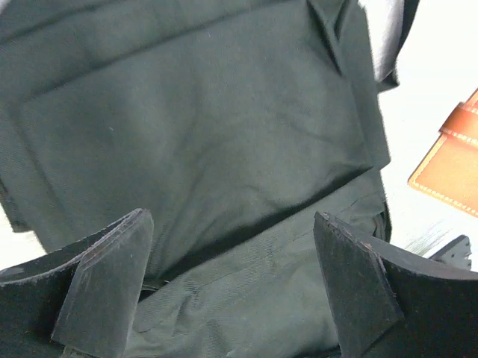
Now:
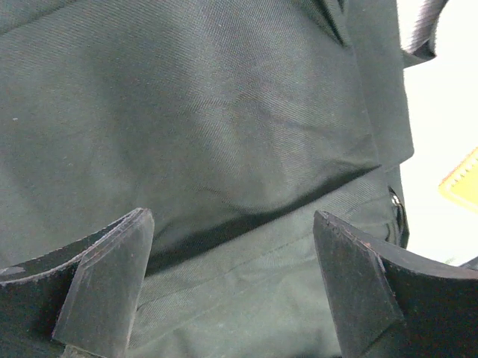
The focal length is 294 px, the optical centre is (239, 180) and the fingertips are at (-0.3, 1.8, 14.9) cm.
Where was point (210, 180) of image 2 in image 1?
[251, 179]
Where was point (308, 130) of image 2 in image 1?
[321, 139]
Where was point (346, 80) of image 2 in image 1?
[344, 100]
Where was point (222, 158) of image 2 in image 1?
[259, 161]
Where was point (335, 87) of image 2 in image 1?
[338, 105]
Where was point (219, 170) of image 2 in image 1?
[258, 171]
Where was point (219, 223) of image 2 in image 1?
[258, 215]
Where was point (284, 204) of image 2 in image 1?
[304, 199]
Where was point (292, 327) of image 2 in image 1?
[302, 318]
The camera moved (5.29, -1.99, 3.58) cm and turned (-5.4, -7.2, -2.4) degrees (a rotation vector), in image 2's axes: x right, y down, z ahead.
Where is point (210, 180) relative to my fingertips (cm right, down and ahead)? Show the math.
Match in image 1: (251, 179)
Lens distortion: small
With the camera's turn undone = (251, 179) rotated by (5.4, 7.2, 2.4) degrees = (289, 152)
Parallax in x = 289 − 210 = 79 px
Pixels from centre = 289 − 239 = 50 px
Depth = (focal length × move right − pixels from centre × move ahead) / parallax = (294 × 5.29 − 50 × 3.58) / 79 = (1555.26 − 179) / 79 = 1376.26 / 79 = 17.4 cm
Right of the camera = (x − centre x) × depth / focal length = (210 − 239) × 17.4 / 294 = -1.7 cm
Down from the camera = (y − centre y) × depth / focal length = (180 − 180) × 17.4 / 294 = 0.0 cm
Offset = (right, down, depth) − fingertips = (-1.7, 0.0, 17.4) − (-0.3, 1.8, 14.9) = (-1.4, -1.8, 2.5) cm
Would closing now pinch that exact spot? no
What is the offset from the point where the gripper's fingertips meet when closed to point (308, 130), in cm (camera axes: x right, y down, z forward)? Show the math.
Match in image 1: (321, 139)
Lens distortion: small
With the camera's turn undone = (321, 139) rotated by (5.4, 7.2, 2.4) degrees = (367, 112)
Parallax in x = 367 − 308 = 59 px
Pixels from centre = 367 − 239 = 128 px
Depth = (focal length × move right − pixels from centre × move ahead) / parallax = (294 × 5.29 − 128 × 3.58) / 59 = (1555.26 − 458.24) / 59 = 1097.02 / 59 = 18.6 cm
Right of the camera = (x − centre x) × depth / focal length = (308 − 239) × 18.6 / 294 = 4.4 cm
Down from the camera = (y − centre y) × depth / focal length = (130 − 180) × 18.6 / 294 = -3.2 cm
Offset = (right, down, depth) − fingertips = (4.4, -3.2, 18.6) − (-0.3, 1.8, 14.9) = (4.7, -5.0, 3.7) cm
Would closing now pinch that exact spot? no
